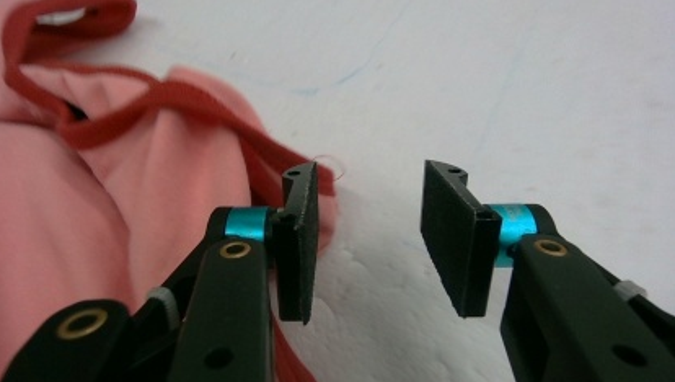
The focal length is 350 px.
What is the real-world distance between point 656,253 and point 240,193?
0.147 meters

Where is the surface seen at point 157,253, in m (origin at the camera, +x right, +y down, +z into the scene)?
(-0.053, 0.019, 0.104)

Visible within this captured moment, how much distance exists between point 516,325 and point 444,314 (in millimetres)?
49

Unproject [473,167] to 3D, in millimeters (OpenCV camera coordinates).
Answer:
(58, -10, 151)

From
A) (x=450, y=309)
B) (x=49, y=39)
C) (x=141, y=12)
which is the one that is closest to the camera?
(x=450, y=309)

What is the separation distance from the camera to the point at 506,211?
8.3 centimetres

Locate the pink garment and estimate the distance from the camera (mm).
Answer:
(90,209), 127 mm

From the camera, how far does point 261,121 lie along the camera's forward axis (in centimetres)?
17.6

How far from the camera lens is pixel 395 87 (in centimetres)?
18.1

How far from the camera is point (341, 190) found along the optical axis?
15.1 centimetres

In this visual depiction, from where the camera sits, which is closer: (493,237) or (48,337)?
(48,337)

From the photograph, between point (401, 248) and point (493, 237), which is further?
point (401, 248)

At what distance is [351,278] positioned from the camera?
131 mm

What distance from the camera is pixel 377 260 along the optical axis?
133 millimetres

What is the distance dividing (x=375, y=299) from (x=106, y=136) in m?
0.118

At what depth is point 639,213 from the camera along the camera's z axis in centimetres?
13.3

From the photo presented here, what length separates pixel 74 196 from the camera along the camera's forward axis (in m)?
0.130

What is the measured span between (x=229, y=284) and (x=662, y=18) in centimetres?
25.4
